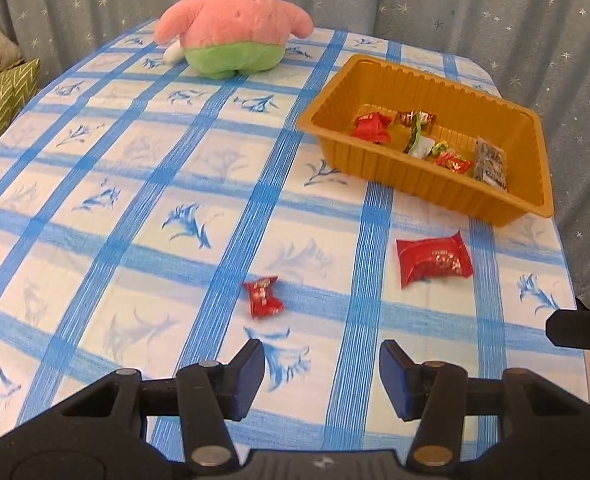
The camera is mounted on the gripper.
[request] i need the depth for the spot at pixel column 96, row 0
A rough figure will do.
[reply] About 79cm.
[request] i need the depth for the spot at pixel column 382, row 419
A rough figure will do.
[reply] About 25cm.
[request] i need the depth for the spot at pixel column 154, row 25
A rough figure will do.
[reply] About 75cm.
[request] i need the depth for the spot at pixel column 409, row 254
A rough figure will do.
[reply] About 33cm.
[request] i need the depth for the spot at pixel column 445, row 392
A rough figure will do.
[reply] About 8cm.
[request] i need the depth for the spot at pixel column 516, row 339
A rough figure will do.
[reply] About 29cm.
